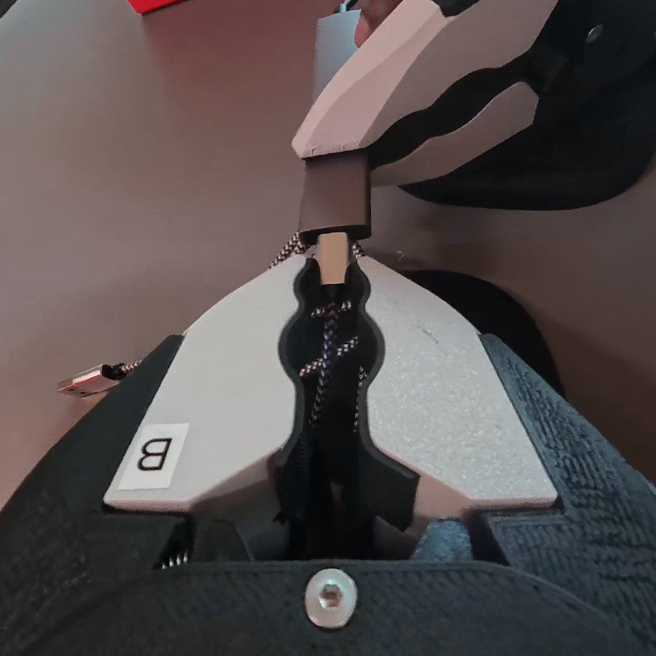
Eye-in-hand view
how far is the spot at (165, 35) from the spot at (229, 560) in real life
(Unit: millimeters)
Somewhere around 389 mm.
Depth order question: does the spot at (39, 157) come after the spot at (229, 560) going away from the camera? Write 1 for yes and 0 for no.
1
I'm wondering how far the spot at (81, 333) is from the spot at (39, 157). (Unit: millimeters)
Roughly 161 mm.
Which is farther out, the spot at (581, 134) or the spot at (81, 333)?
The spot at (81, 333), I'd say.
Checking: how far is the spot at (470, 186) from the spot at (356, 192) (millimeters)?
83 mm or so.
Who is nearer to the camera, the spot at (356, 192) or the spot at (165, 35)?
The spot at (356, 192) sits closer.
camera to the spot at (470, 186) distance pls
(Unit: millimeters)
Roughly 190 mm.
